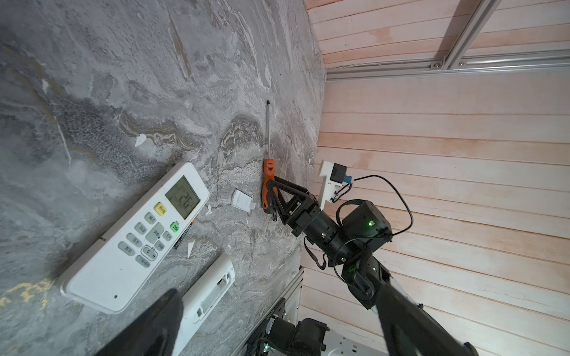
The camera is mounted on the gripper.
the white remote control - width: 5 cm
